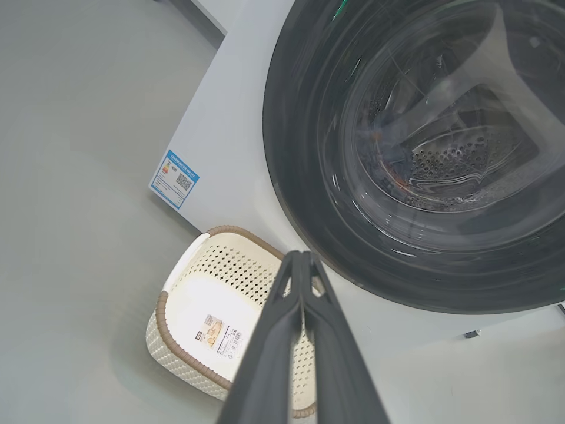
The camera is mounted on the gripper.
distance from camera to the point at (x=66, y=270)? Report lengths in millimetres. Format: JSON
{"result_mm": 438}

What's the camera's distance to the point at (x=537, y=336)? Report lengths in millimetres. Format: JSON
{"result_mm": 1583}

How much more depth does the point at (x=238, y=287) have than the point at (x=375, y=45)? Report lengths in millimetres. Format: JSON
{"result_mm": 254}

